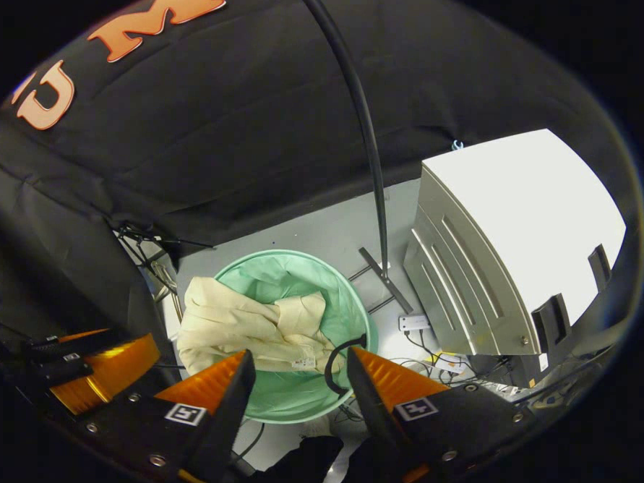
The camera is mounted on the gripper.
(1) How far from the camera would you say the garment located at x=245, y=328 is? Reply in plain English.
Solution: I'd say 457 mm.
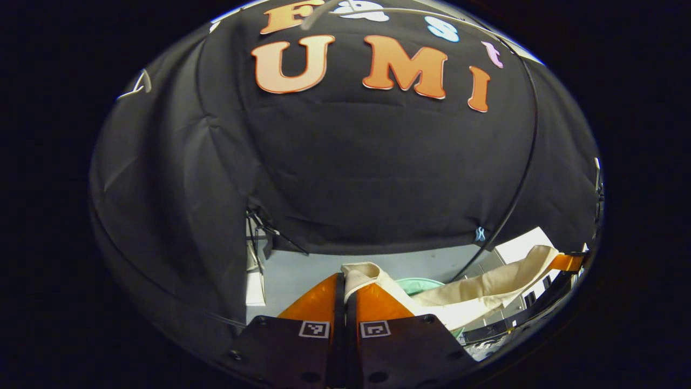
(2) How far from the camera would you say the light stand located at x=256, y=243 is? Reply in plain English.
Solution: I'd say 838 mm.
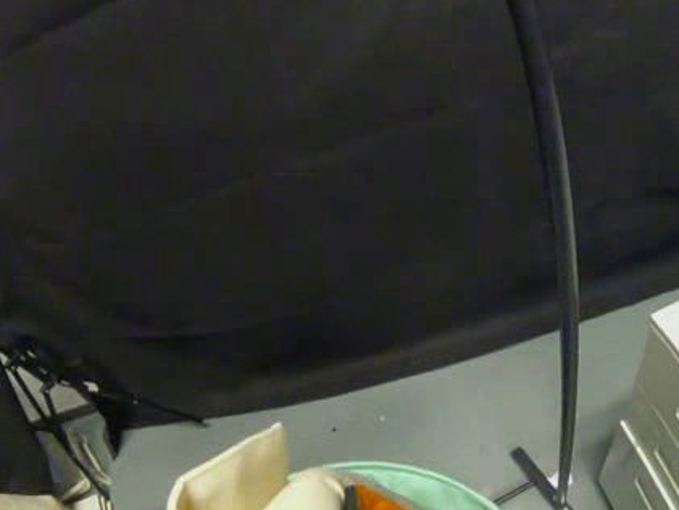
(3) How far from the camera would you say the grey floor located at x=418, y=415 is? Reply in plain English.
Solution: I'd say 1099 mm.
